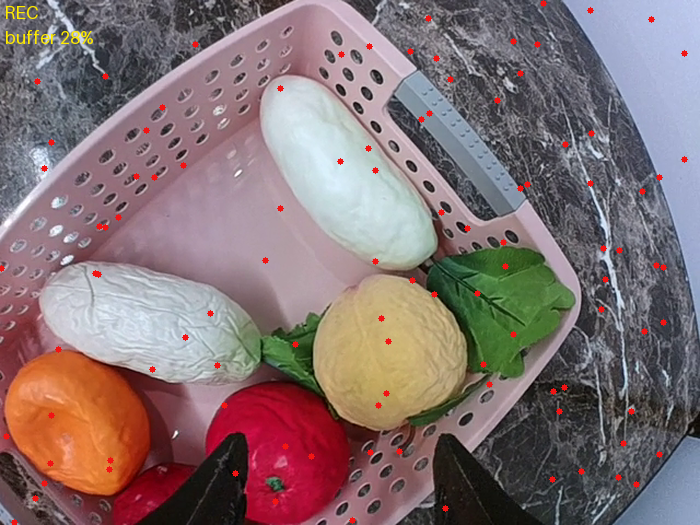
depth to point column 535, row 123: 27 centimetres
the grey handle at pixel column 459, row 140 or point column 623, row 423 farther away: point column 623, row 423
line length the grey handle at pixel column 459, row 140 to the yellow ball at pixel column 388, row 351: 10 centimetres
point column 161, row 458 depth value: 19 centimetres
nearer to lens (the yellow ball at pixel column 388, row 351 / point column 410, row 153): the yellow ball at pixel column 388, row 351
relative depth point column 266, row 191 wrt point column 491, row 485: 15 centimetres
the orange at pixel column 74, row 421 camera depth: 14 centimetres
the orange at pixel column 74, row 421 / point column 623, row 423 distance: 43 centimetres
